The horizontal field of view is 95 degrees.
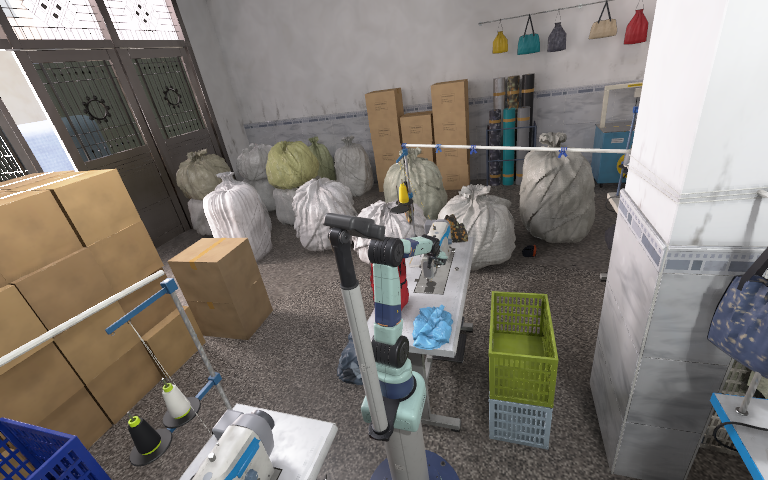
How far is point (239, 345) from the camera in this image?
9.746 ft

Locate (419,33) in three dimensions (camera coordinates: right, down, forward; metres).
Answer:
(0.511, -2.971, 5.117)

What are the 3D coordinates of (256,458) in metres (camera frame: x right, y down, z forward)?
(-0.397, 0.680, 1.107)

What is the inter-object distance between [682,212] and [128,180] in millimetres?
5671

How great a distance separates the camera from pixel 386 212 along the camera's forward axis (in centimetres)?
355.6

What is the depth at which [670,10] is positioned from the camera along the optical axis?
1.182 metres

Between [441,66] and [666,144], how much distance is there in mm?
4611

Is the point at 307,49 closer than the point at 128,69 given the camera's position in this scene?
No

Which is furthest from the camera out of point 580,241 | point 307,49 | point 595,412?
point 307,49

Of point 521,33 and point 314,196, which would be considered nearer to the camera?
point 314,196

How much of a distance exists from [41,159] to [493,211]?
7.063 meters

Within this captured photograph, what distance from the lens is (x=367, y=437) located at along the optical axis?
6.815ft

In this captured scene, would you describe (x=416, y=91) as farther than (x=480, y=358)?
Yes

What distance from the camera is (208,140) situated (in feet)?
19.546

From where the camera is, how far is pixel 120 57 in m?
4.560

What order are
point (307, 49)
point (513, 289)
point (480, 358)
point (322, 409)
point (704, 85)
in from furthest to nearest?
point (307, 49)
point (513, 289)
point (480, 358)
point (322, 409)
point (704, 85)

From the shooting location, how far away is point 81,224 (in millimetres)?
2221

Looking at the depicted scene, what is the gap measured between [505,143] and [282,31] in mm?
3925

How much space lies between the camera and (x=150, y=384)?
265.9cm

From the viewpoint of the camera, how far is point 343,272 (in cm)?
93.7

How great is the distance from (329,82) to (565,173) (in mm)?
4084

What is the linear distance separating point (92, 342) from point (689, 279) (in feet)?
10.297

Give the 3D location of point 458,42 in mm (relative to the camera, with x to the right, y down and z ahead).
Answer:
(1053, -2790, 5025)
